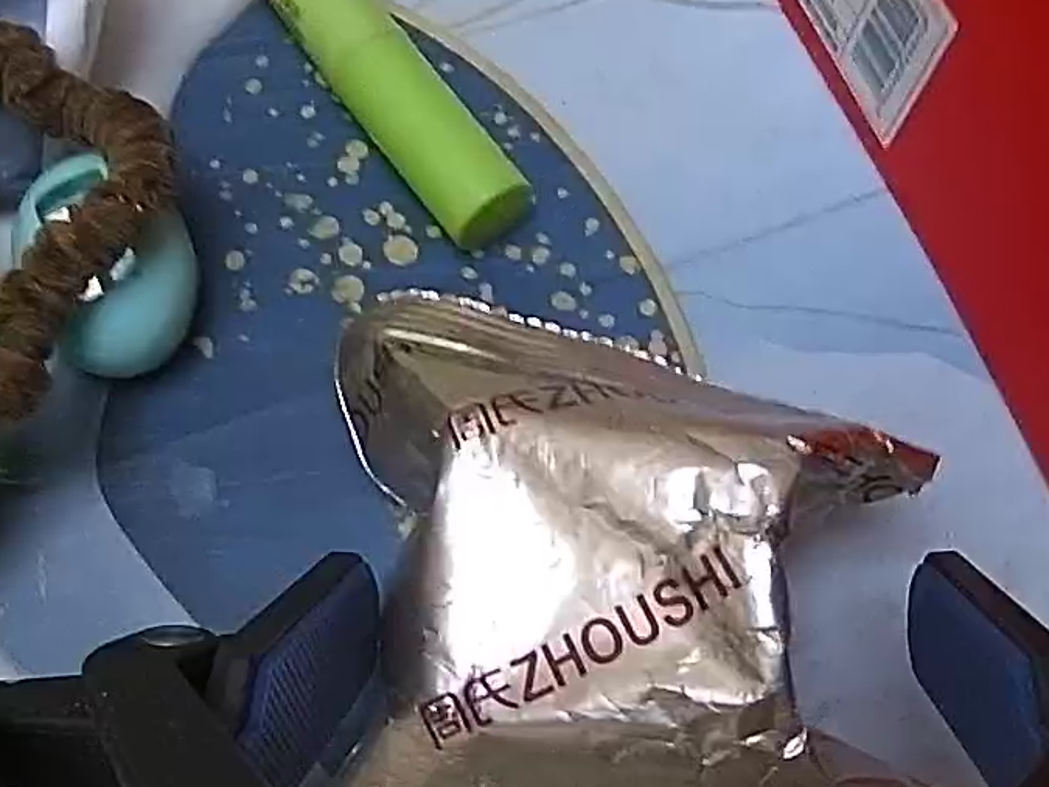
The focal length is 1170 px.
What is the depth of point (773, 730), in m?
0.13
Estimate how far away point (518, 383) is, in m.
0.16
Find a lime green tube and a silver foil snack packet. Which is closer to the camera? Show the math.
Lime green tube: at (445, 154), depth ≈ 20.0 cm
Silver foil snack packet: at (592, 724), depth ≈ 13.2 cm
Compare the depths: 13.2 < 20.0
Closer: silver foil snack packet
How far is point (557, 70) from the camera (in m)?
0.23
